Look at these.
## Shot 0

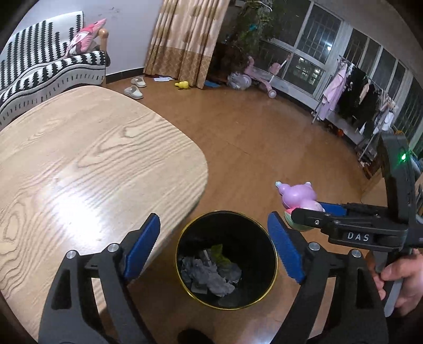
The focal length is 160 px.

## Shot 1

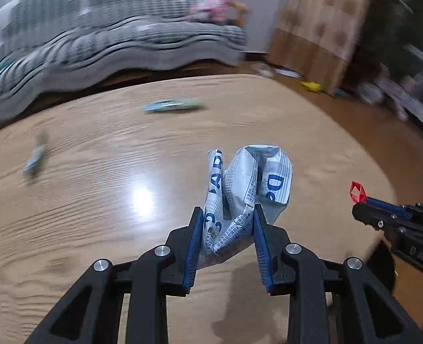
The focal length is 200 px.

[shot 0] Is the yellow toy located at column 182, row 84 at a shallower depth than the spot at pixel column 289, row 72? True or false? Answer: True.
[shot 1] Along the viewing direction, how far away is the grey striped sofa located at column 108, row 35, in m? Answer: The range from the camera to the grey striped sofa located at column 108, row 35 is 0.70 metres.
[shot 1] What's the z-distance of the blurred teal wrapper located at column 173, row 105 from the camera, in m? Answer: The blurred teal wrapper located at column 173, row 105 is at a depth of 0.37 metres.
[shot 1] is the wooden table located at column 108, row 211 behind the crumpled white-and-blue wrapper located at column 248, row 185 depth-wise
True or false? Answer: True.
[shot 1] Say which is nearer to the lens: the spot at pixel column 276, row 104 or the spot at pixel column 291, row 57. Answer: When the spot at pixel column 276, row 104 and the spot at pixel column 291, row 57 are compared by distance to the camera, the closer is the spot at pixel column 276, row 104.
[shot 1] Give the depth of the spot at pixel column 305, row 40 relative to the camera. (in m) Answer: The camera sees the spot at pixel column 305, row 40 at a depth of 1.57 metres.
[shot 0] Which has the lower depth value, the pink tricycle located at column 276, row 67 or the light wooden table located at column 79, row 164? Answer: Between the pink tricycle located at column 276, row 67 and the light wooden table located at column 79, row 164, the one more in the foreground is the light wooden table.
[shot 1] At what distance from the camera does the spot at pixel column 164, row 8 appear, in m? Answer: The camera sees the spot at pixel column 164, row 8 at a depth of 1.01 metres.
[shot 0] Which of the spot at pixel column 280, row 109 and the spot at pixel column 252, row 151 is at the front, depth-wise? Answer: Between the spot at pixel column 280, row 109 and the spot at pixel column 252, row 151, the lens is nearest to the spot at pixel column 252, row 151.
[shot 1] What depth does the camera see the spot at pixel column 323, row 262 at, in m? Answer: The range from the camera to the spot at pixel column 323, row 262 is 0.07 metres.
